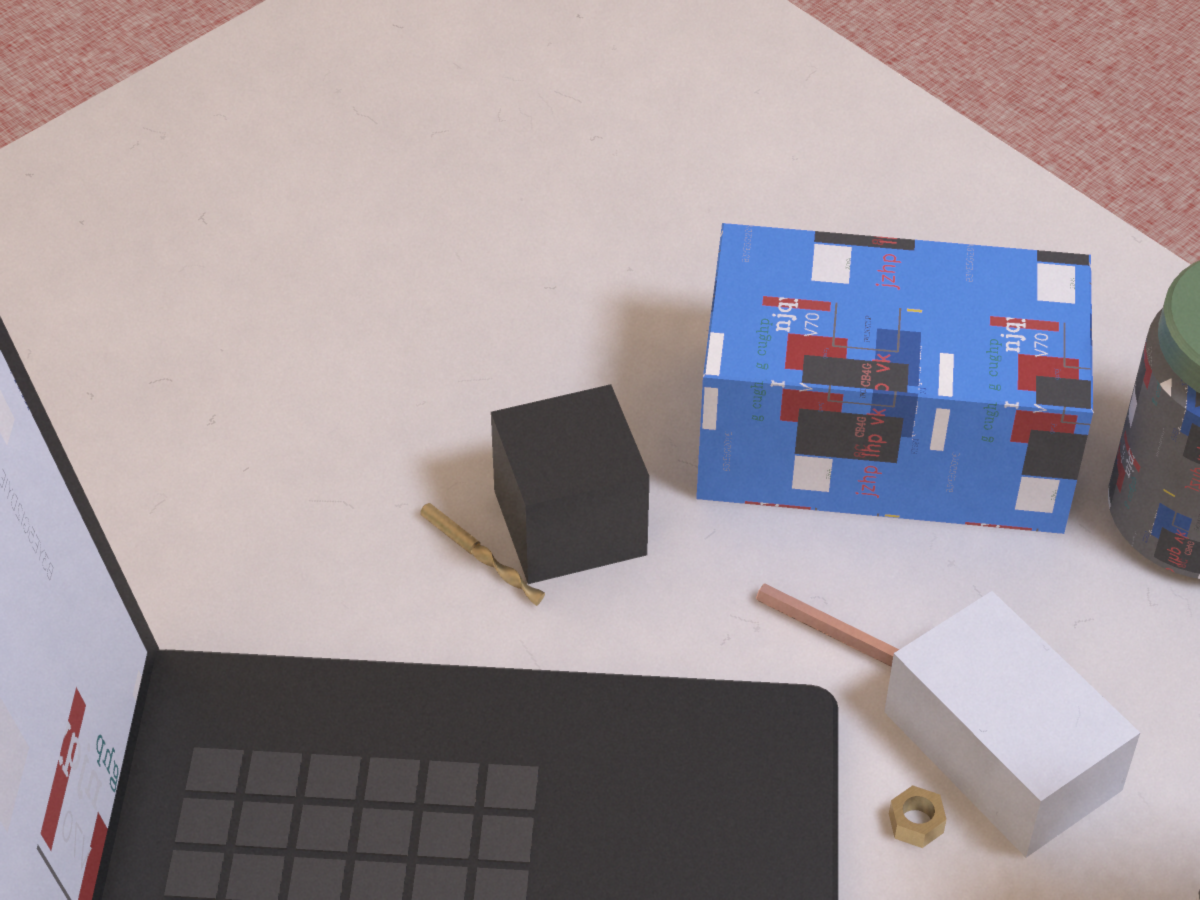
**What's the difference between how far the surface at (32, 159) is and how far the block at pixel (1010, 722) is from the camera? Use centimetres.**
21.3 cm

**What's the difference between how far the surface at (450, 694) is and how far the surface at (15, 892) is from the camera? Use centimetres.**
11.7 cm

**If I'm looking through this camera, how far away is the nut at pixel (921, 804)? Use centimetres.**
78.6 cm

